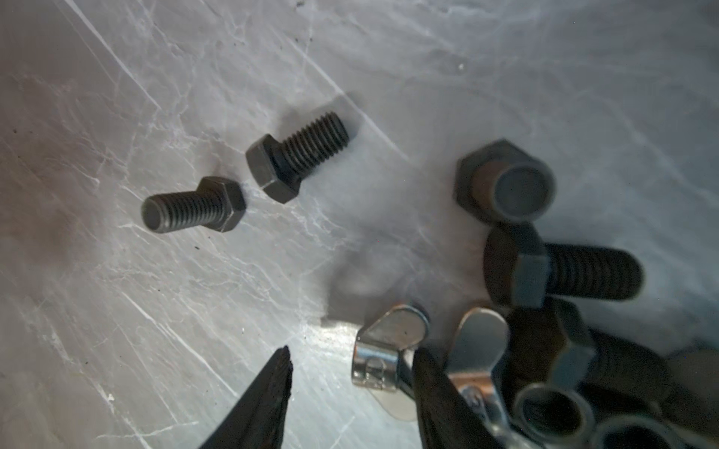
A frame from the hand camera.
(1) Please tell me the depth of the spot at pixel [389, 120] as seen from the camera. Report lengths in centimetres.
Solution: The camera is 9.0 centimetres from the spot at pixel [389, 120].
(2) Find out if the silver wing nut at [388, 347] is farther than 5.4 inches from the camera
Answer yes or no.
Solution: no
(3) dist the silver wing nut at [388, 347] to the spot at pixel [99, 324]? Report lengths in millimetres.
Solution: Straight line: 210 millimetres.
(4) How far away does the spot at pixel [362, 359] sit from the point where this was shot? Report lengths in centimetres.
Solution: Close to 9.8 centimetres.
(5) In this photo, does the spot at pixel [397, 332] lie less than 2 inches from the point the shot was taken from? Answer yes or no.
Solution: no
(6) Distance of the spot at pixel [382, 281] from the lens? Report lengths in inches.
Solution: The spot at pixel [382, 281] sits about 3.9 inches away.
